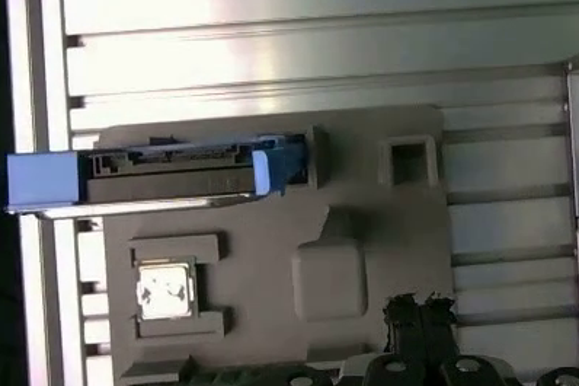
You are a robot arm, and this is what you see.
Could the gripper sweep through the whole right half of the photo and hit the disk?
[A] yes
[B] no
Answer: [B] no
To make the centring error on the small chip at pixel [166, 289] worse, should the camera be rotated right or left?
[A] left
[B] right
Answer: [B] right
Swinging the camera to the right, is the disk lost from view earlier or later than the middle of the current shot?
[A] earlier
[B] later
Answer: [A] earlier
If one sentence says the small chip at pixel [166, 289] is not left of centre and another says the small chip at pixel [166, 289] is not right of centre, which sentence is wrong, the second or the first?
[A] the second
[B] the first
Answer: [B] the first
